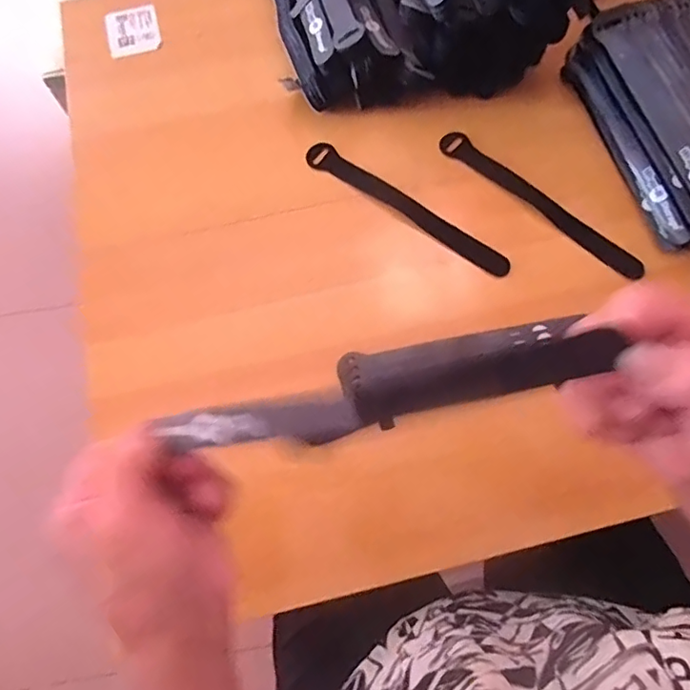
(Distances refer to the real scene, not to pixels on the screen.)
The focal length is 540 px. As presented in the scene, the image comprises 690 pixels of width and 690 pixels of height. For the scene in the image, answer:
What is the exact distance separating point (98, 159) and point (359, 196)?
8.92 inches

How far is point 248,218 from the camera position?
46.1cm

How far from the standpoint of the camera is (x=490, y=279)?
43.3cm

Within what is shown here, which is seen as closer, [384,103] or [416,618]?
[416,618]

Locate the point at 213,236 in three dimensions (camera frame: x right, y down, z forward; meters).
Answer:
(-0.110, -0.090, 0.453)

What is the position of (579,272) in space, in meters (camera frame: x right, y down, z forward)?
(0.187, -0.058, 0.432)

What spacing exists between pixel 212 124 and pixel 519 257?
29.5 centimetres

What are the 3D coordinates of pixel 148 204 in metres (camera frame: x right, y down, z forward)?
(-0.164, -0.117, 0.454)

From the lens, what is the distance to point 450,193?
460mm

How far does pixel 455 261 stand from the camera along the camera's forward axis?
439 millimetres

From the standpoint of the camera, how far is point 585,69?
1.528 ft

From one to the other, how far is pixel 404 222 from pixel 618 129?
19.4cm

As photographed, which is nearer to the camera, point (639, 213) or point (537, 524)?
point (537, 524)

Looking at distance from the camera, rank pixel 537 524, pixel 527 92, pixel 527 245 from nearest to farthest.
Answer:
1. pixel 537 524
2. pixel 527 245
3. pixel 527 92

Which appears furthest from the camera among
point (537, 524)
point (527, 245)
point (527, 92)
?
point (527, 92)

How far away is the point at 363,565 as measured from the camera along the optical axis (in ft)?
1.322

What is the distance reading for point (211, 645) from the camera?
0.840 ft

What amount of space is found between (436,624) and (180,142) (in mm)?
438

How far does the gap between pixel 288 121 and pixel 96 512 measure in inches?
14.57

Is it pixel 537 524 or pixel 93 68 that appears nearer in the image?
pixel 537 524

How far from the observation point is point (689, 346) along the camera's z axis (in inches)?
8.45

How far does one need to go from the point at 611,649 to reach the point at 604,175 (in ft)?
1.231

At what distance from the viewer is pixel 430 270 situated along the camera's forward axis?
440 millimetres
